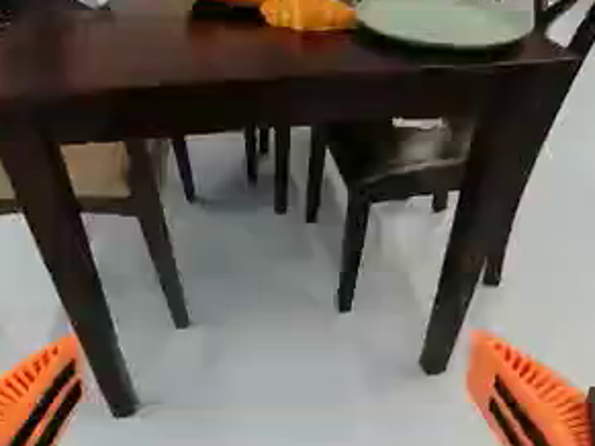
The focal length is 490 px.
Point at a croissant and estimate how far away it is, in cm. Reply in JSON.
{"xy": [309, 11], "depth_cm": 68.4}
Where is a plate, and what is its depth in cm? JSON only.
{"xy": [450, 21], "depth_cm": 71.7}
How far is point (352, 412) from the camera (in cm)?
102.3
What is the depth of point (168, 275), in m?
1.068
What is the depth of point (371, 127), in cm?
106.8
